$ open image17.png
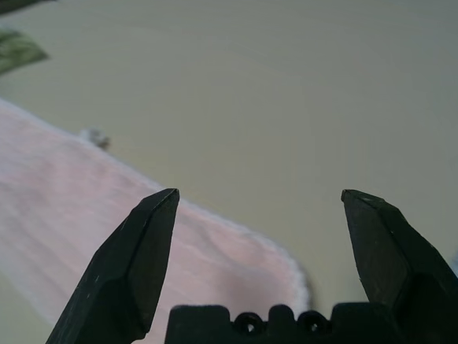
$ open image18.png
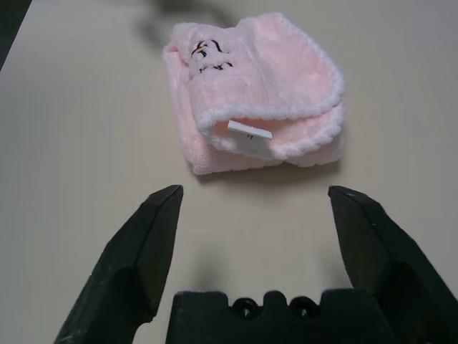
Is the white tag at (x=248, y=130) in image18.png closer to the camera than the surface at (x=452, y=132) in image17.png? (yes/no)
yes

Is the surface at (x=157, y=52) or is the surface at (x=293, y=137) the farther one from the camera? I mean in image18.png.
the surface at (x=157, y=52)

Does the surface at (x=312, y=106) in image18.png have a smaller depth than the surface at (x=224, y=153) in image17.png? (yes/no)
yes

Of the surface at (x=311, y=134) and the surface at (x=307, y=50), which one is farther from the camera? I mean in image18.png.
the surface at (x=307, y=50)

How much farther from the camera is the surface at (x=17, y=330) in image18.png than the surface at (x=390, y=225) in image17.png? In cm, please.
4.3 centimetres

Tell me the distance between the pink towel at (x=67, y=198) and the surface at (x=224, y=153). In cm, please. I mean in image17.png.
14.0 centimetres

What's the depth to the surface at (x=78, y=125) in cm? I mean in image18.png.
20.7 centimetres

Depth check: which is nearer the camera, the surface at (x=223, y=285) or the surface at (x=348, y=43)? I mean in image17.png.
the surface at (x=223, y=285)

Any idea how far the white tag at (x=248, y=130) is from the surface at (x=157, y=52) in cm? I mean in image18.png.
16.0 centimetres

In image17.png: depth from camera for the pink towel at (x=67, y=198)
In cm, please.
25.1 centimetres

